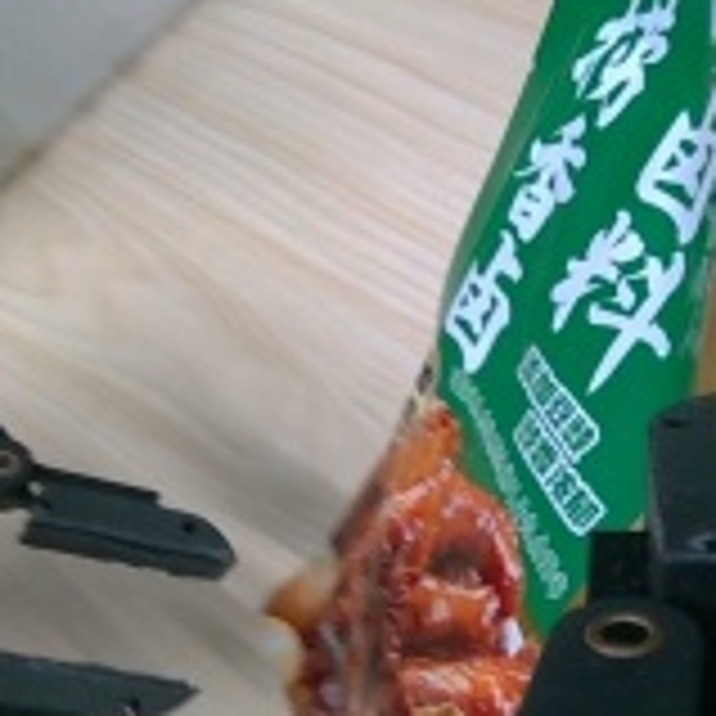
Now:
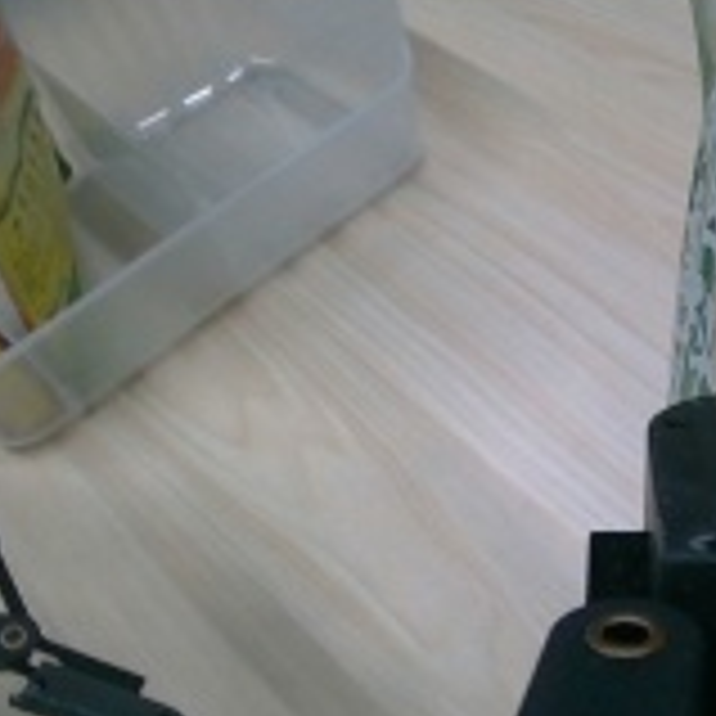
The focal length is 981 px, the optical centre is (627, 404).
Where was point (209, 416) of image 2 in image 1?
[13, 273]
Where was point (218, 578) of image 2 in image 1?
[29, 429]
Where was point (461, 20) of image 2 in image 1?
out of view
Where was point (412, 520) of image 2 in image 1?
[222, 330]
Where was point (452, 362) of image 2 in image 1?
[258, 164]
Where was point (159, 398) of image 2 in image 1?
out of view
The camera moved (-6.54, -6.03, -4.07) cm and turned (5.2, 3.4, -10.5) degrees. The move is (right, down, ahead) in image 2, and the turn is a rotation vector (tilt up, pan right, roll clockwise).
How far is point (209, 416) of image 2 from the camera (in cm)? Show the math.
In image 1: (13, 273)
Lens distortion: small
With the camera's turn undone = (13, 273) rotated by (-5.2, -3.4, 10.5) degrees = (-34, 241)
Parallax in x = -34 - 209 = -243 px
Pixels from centre = -34 - 627 = -661 px
Depth = (focal length * move right - pixels from centre * move ahead) / parallax = (981 * (-6.54) - (-661) * (-4.07)) / (-243) = (-6415.74 - 2690.27) / (-243) = -9106.01 / (-243) = 37.5 cm
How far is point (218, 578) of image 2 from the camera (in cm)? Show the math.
In image 1: (29, 429)
Lens distortion: small
With the camera's turn undone = (29, 429) rotated by (-5.2, -3.4, 10.5) degrees = (-57, 401)
Parallax in x = -57 - 218 = -275 px
Pixels from centre = -57 - 627 = -684 px
Depth = (focal length * move right - pixels from centre * move ahead) / parallax = (981 * (-6.54) - (-684) * (-4.07)) / (-275) = (-6415.74 - 2783.88) / (-275) = -9199.62 / (-275) = 33.5 cm
